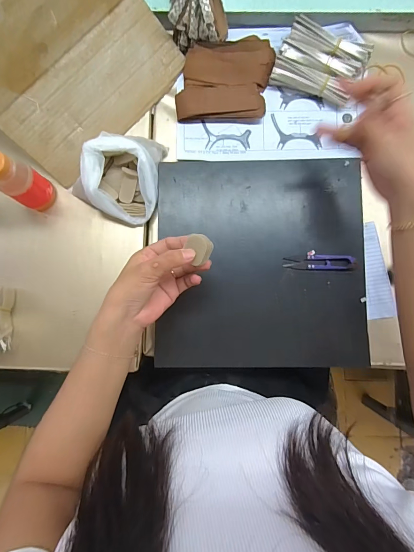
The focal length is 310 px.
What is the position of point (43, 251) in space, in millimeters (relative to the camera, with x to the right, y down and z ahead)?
(-254, -38, 474)

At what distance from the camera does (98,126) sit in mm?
467

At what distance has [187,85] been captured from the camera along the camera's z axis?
0.486m

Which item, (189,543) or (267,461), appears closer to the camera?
(189,543)

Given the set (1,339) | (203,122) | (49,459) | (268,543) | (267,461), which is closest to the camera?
(268,543)

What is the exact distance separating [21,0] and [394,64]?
53.7cm

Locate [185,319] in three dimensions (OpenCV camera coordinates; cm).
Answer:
(-3.0, 6.1, 42.7)

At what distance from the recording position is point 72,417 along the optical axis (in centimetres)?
32.5

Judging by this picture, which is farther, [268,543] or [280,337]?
[280,337]

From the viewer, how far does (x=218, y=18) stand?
1.505 feet

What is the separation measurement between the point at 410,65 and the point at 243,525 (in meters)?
0.645

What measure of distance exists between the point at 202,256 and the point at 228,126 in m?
0.262

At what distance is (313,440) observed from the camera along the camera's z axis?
23.5 cm

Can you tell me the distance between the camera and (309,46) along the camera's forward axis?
1.520 ft

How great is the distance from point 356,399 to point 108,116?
1.196 metres

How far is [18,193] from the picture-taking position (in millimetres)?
411

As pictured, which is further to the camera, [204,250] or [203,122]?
[203,122]

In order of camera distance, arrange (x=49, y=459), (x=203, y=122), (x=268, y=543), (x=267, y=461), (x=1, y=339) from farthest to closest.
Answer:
(x=203, y=122) → (x=1, y=339) → (x=49, y=459) → (x=267, y=461) → (x=268, y=543)

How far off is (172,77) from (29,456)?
549 mm

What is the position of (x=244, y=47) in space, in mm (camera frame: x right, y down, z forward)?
(56, -346, 462)

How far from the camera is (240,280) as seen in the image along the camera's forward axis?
0.439 metres

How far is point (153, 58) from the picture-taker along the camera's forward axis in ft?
1.549

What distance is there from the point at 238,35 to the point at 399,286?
16.87 inches
